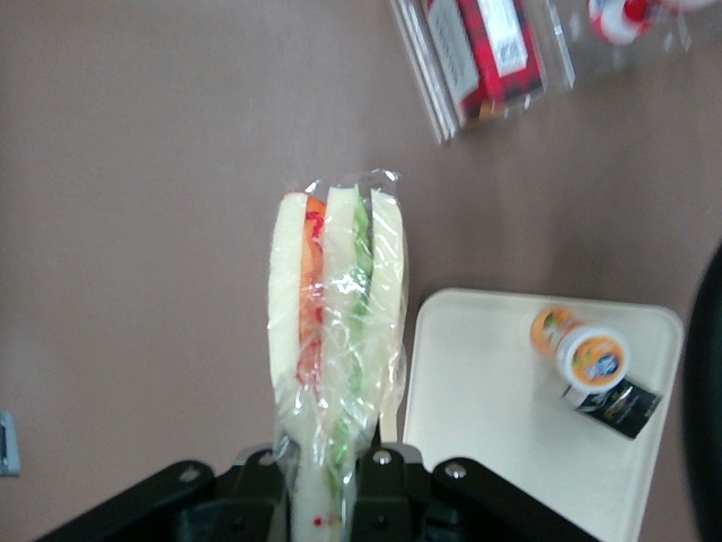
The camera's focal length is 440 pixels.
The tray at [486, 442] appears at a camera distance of 45.0 centimeters.
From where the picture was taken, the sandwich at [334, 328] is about 14.0 centimeters away.
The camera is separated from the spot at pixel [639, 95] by 39.3 centimeters.
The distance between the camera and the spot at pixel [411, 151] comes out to 40.2 centimeters.
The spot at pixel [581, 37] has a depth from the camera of 38.4 centimeters.
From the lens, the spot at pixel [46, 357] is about 43.3 centimeters away.
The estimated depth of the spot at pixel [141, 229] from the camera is 41.2 centimeters.
